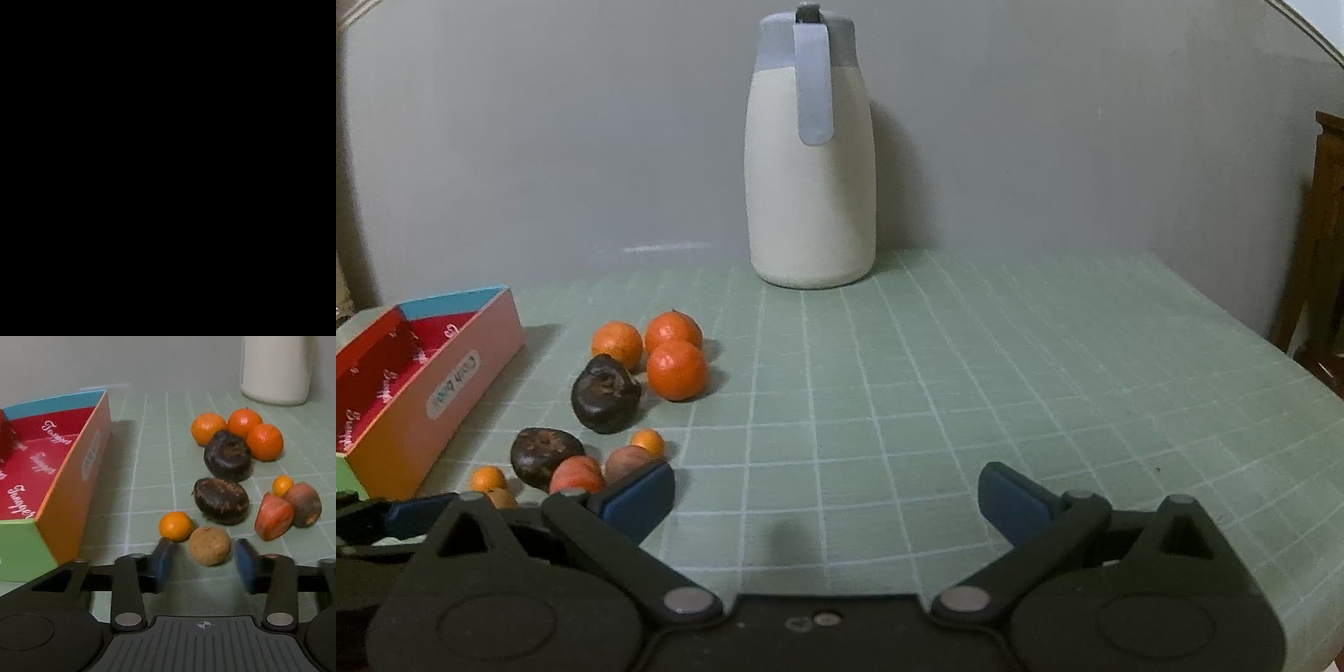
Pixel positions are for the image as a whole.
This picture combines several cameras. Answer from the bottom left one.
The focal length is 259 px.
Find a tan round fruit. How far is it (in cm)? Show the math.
Location: (210, 545)
Edge pixels: (209, 526), (209, 566)
Size in pixels = 566 - 526 = 40 px
Real size ≈ 2.5 cm
Depth = focal length × real size / size in pixels = 259 × 2.5 / 40 = 16.2 cm
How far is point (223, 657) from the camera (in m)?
0.048
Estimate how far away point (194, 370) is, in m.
0.489
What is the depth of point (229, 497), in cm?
18.0
